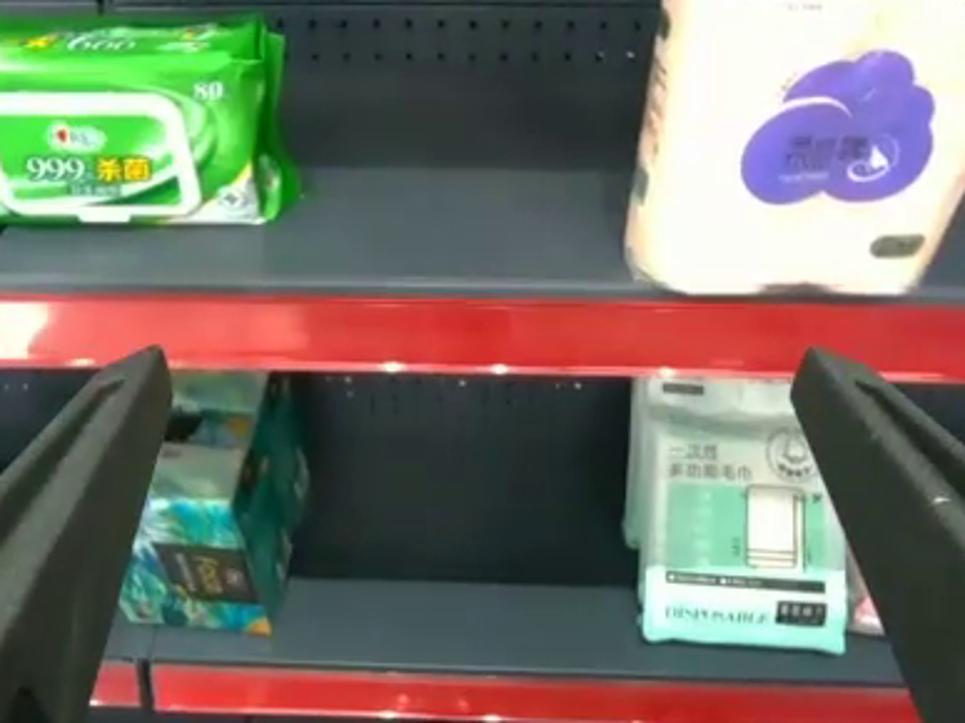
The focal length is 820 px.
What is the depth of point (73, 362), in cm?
44.1
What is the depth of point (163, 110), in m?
0.42
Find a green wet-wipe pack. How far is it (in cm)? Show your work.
Pixel: (96, 118)
Edges: (82, 16), (82, 220)
Span in the image = 220 - 16 = 204 px
Physical span ≈ 10.8 cm
Distance from the camera = focal length · physical span / span in the image = 820 · 10.8 / 204 = 43.4 cm
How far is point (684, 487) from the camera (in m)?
0.72
